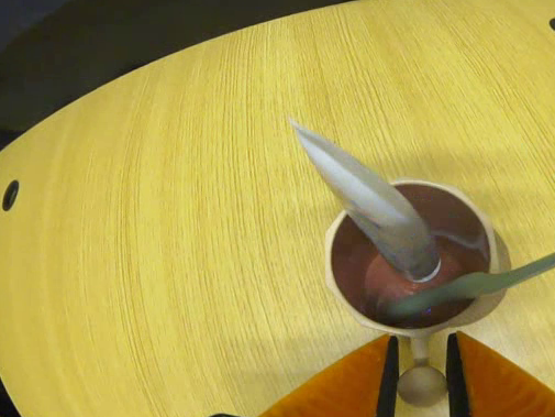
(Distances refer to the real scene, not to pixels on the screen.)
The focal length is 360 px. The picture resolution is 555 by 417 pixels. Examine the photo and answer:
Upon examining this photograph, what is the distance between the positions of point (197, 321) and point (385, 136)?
22.1 centimetres

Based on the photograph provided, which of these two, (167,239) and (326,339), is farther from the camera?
(167,239)

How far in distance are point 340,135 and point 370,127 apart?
1.08 inches

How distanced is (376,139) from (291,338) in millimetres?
184

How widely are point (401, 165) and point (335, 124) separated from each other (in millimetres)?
72

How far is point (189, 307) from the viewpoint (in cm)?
25.5

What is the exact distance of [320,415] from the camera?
8.1 cm

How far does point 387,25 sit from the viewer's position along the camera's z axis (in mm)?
326

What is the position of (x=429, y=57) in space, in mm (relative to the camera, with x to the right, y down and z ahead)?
(137, -172, 295)

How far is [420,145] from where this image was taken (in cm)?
25.8

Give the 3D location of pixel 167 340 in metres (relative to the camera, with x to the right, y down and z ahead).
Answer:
(-0.097, 0.112, 0.254)

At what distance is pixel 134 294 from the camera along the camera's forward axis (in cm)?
27.7

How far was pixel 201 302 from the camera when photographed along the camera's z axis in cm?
25.3

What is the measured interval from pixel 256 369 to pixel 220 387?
0.039 m

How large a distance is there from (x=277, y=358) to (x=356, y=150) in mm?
187

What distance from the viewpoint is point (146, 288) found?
274mm

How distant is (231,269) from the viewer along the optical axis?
0.255 meters

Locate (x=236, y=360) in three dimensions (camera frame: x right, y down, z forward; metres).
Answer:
(-0.039, 0.118, 0.231)

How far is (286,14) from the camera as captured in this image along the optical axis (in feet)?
1.288

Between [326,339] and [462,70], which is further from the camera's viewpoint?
[462,70]
